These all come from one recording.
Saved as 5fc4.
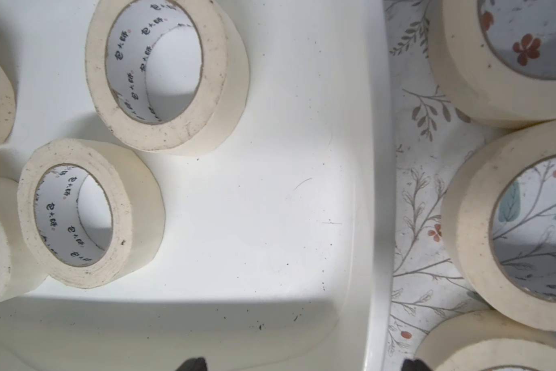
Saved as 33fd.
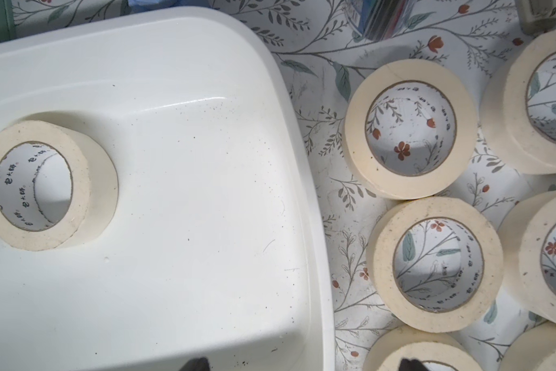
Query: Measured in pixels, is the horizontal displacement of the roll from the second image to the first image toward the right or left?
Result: left
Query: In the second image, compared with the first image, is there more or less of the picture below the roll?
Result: more
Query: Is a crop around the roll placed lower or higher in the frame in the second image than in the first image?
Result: higher
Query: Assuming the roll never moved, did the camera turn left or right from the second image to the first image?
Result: right
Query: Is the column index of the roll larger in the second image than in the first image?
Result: yes
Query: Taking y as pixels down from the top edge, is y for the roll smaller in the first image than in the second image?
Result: no
